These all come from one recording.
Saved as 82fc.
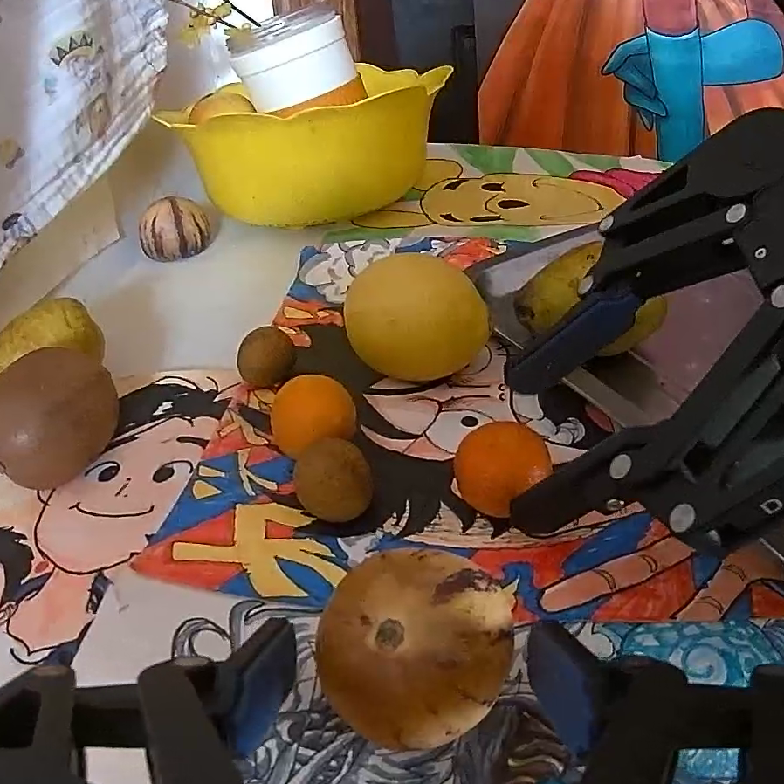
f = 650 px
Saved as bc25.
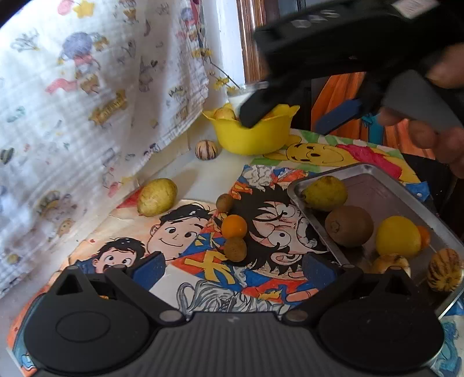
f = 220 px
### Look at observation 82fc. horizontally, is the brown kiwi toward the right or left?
left

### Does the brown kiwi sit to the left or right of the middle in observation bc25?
right

